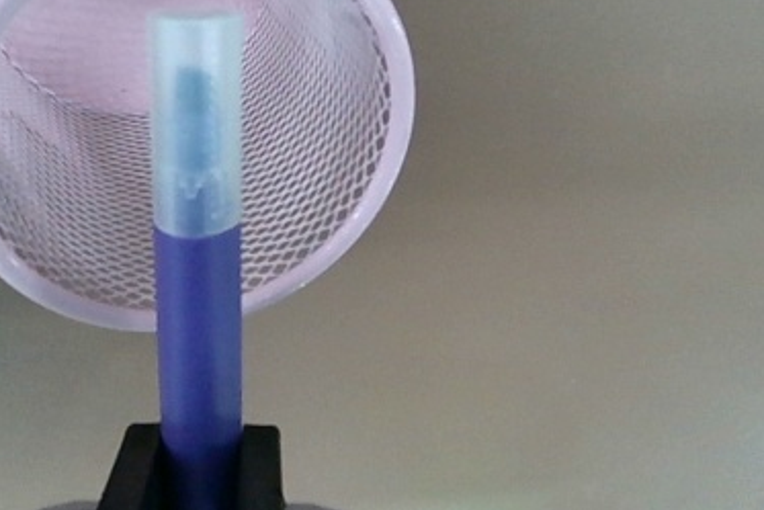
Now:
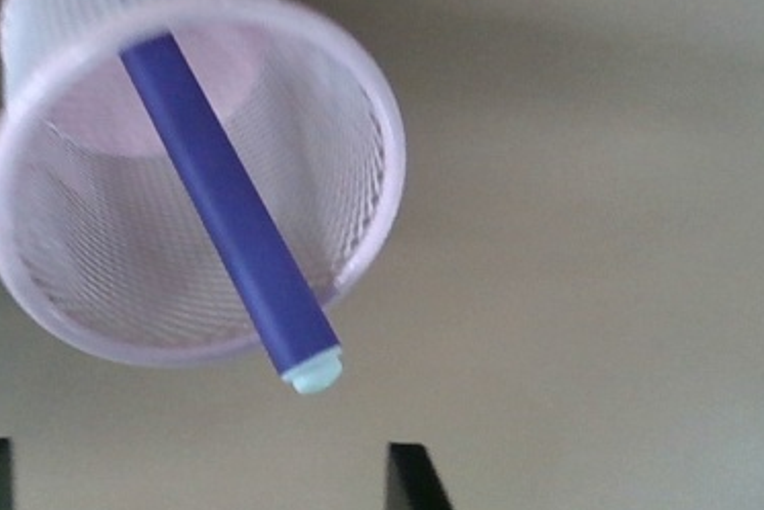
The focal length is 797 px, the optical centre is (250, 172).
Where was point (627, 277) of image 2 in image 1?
[653, 244]
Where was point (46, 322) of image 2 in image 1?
[13, 279]
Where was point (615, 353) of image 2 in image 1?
[640, 325]
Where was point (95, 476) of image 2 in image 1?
[92, 458]
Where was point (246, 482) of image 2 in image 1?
hidden
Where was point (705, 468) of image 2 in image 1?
[734, 446]
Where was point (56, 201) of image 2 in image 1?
[31, 154]
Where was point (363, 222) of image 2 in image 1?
[367, 168]
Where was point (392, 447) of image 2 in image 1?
on the gripper
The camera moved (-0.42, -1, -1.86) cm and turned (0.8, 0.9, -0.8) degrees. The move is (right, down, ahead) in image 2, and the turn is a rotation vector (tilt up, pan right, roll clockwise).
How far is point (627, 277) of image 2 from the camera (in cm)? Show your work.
Match in image 1: (653, 244)
Lens distortion: small
Corrected for the turn = (653, 244) rotated by (-0.8, -0.9, 0.8) degrees = (637, 260)
Parallax in y = 260 - 277 = -17 px
Pixels from centre = 260 - 172 = 88 px
Depth = (focal length * move down - pixels from centre * move ahead) / parallax = (797 * (-1) - 88 * (-1.86)) / (-17) = (-797 - (-163.68)) / (-17) = -633.32 / (-17) = 37.3 cm
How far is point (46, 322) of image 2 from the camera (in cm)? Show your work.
Match in image 1: (13, 279)
Lens distortion: small
Corrected for the turn = (13, 279) rotated by (-0.8, -0.9, 0.8) degrees = (-3, 287)
Parallax in x = -3 - 46 = -49 px
Pixels from centre = -3 - 250 = -253 px
Depth = (focal length * move right - pixels from centre * move ahead) / parallax = (797 * (-0.42) - (-253) * (-1.86)) / (-49) = (-334.74 - 470.58) / (-49) = -805.32 / (-49) = 16.4 cm
